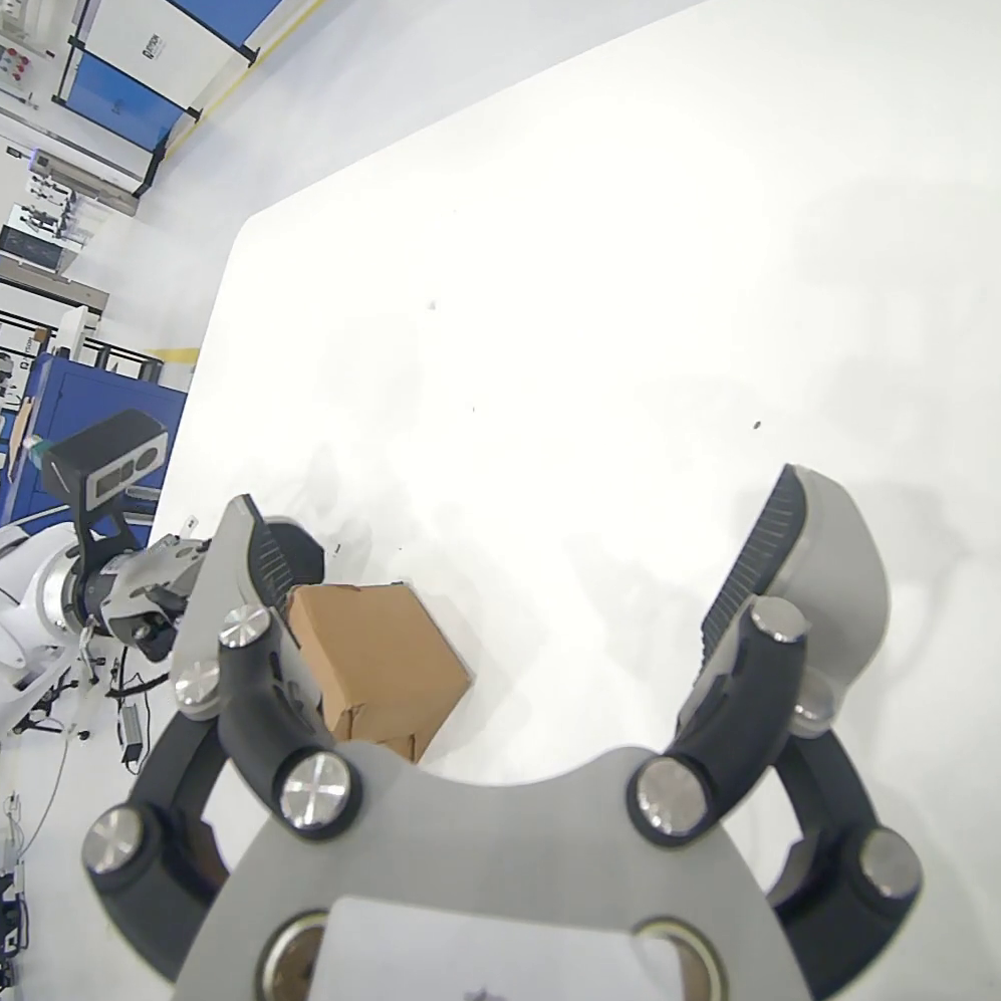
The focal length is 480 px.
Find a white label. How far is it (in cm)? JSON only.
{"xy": [399, 963], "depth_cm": 4.3}
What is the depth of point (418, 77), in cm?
193.5
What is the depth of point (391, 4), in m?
2.301
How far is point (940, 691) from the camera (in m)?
0.157
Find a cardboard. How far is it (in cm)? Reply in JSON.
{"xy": [390, 679], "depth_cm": 24.6}
